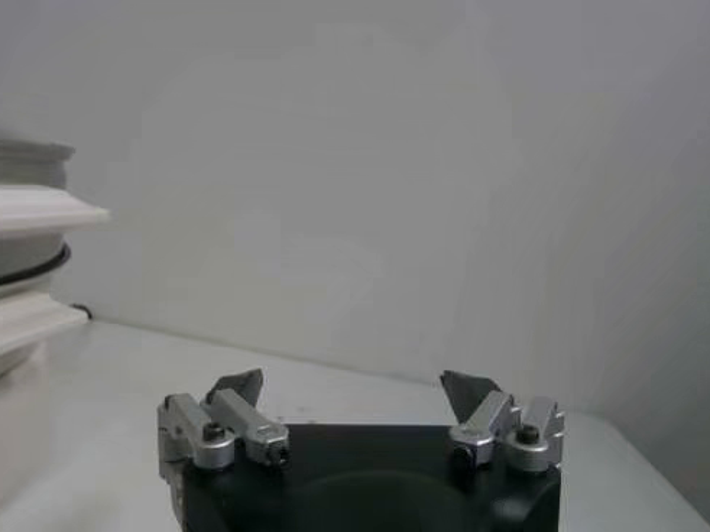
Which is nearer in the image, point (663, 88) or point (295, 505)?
point (295, 505)

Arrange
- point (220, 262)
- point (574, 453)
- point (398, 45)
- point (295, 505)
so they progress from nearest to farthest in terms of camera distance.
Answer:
point (295, 505) < point (574, 453) < point (398, 45) < point (220, 262)

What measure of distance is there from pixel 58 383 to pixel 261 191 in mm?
296

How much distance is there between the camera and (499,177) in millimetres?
548

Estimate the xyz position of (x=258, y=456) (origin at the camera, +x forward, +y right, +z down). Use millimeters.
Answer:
(141, -29, 57)

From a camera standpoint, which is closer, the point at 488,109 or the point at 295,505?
the point at 295,505

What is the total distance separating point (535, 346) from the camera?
577mm

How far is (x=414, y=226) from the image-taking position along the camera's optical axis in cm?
56.3

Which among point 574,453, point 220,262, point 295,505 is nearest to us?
point 295,505

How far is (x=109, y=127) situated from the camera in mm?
574

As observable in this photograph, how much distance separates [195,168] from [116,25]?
19.6cm

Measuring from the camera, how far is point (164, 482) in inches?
13.10

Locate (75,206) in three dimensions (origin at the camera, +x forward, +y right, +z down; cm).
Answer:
(24.3, -14.8, -3.2)

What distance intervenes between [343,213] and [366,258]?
2.38 inches

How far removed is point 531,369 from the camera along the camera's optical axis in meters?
0.58

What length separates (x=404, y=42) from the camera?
0.53 metres

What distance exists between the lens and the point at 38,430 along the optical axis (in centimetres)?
30.7

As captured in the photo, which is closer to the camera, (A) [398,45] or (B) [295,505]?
(B) [295,505]

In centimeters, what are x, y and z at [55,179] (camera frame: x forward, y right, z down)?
(27.0, -17.7, -5.1)

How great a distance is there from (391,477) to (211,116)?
523 mm

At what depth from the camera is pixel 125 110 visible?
570 mm

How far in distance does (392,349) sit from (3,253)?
1.423 ft

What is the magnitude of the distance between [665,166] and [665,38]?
0.440 ft
